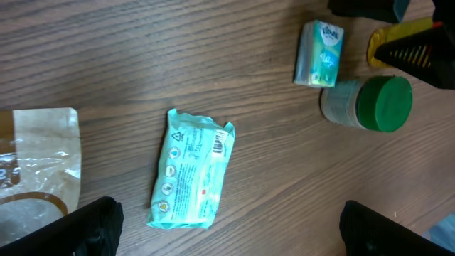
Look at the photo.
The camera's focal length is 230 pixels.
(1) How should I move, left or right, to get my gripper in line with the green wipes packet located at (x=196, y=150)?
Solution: Hmm, left.
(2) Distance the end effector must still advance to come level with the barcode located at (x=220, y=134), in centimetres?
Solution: 15.6 cm from the fingertips.
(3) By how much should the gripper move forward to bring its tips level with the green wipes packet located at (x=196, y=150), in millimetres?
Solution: 137 mm in the pointing direction.
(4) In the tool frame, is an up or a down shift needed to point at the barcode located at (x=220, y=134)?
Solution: In the end effector's frame, pointing straight at the barcode located at (x=220, y=134) requires the gripper to move down.
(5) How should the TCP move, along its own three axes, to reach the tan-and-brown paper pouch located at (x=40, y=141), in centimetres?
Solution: It's 16.0 cm to the left, 2.3 cm down and 9.9 cm forward in the gripper's frame.
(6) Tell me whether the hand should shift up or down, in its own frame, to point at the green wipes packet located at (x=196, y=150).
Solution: To aim directly at the green wipes packet located at (x=196, y=150), the end effector must shift, in its own frame, down.
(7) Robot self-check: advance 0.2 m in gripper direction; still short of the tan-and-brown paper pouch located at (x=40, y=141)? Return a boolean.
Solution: false
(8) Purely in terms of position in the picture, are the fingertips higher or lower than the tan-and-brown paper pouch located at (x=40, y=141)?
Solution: In the picture, the fingertips appear lower than the tan-and-brown paper pouch located at (x=40, y=141).
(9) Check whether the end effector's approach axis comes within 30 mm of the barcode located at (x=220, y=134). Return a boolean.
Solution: false
